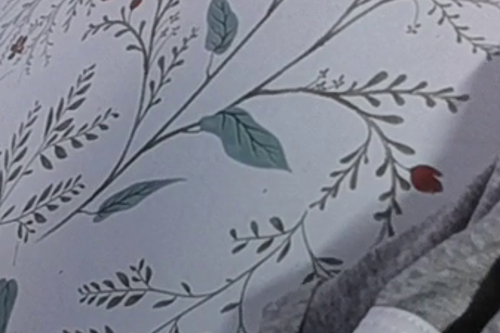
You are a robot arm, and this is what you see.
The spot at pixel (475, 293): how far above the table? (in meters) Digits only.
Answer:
0.029
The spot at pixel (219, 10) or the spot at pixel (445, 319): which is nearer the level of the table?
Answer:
spot at pixel (219, 10)
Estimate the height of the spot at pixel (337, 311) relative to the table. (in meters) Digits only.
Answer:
0.018
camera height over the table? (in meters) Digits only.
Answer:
0.137
